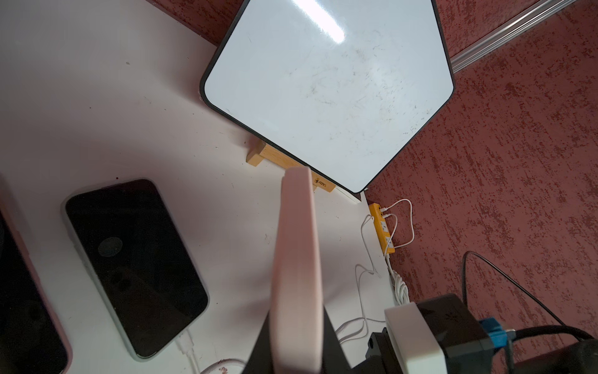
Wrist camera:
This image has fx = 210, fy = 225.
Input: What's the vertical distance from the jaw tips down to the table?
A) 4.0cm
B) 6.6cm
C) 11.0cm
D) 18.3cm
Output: D
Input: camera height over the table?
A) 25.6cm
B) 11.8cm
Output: A
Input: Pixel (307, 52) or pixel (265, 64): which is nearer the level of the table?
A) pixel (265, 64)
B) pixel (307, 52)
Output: A
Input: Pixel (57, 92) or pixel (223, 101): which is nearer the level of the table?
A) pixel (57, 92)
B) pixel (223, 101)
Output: A
